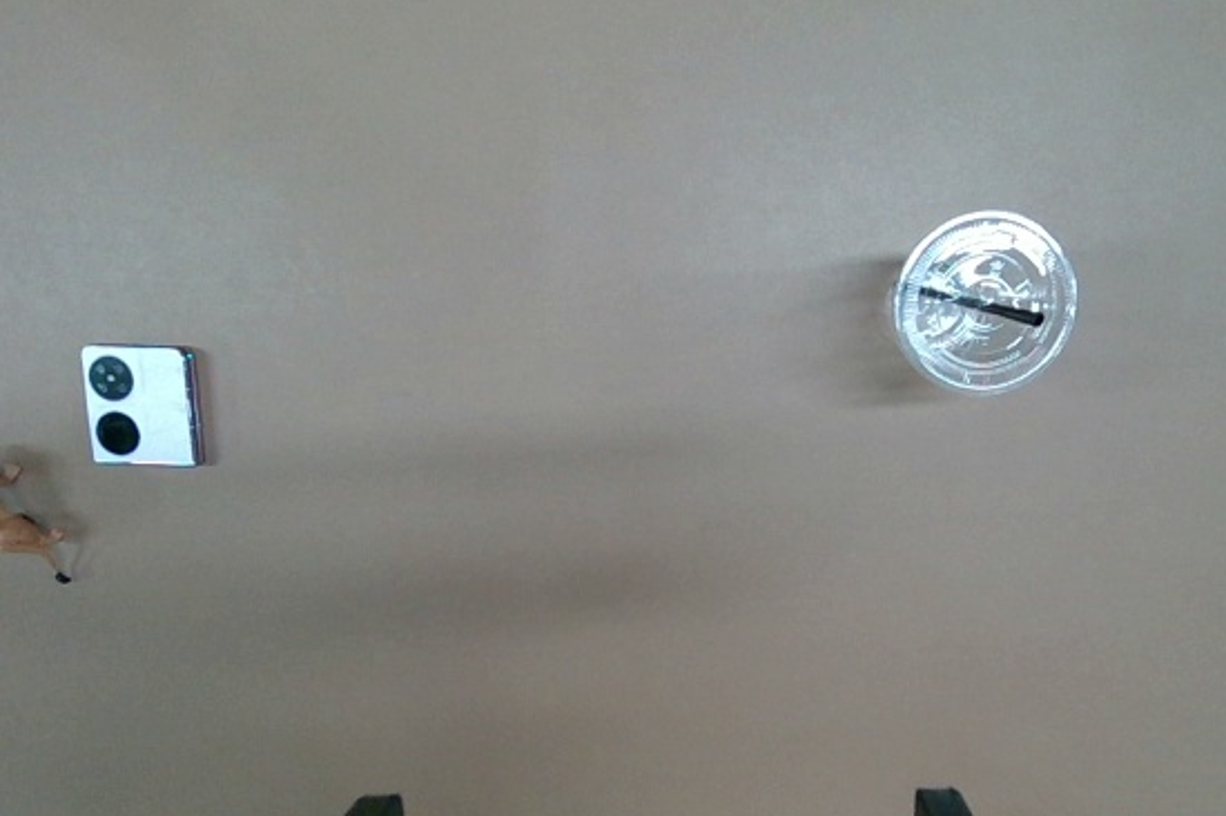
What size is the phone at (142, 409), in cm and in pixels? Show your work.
Physical span ≈ 8.5 cm
Edge pixels: (142, 346), (142, 464)
Span in the image = 464 - 346 = 118 px
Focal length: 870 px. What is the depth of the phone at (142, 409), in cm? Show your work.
Depth = focal length * physical span / span in the image = 870 * 8.5 / 118 = 62.7 cm
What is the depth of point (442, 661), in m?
0.666
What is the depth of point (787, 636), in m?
0.657
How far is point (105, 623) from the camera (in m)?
0.665
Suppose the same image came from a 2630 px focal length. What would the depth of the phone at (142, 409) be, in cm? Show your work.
Depth = focal length * physical span / span in the image = 2630 * 8.5 / 118 = 189.4 cm
